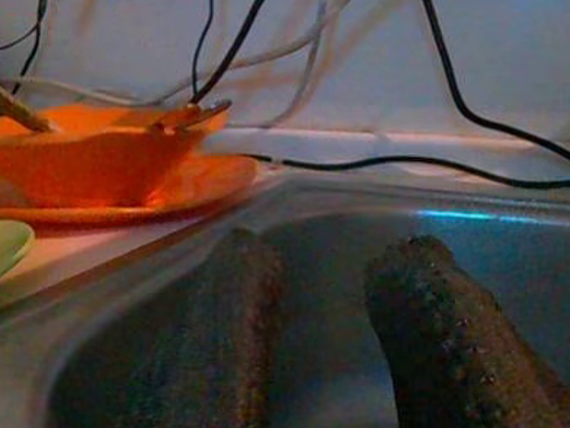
Does the spot at x=38, y=19 appear closer to the camera than the spot at x=413, y=159 in this picture? (Y/N)
N.

Determine whether the spot at x=332, y=26 is positioned farther from the camera than the spot at x=162, y=288. (Y/N)
Y.

Can you measure the spot at x=38, y=19 to the spot at x=413, y=159?
413 mm.

Depth-wise, the spot at x=435, y=2 or the spot at x=471, y=339: which comes first?
The spot at x=471, y=339.

Could you estimate how far the spot at x=151, y=117 is from the camera?
456 mm.

distance from the spot at x=435, y=2 to the spot at x=151, y=117?
235 mm.

Kindly provide the distance between the spot at x=332, y=26 and the spot at x=162, y=288.
294 mm.

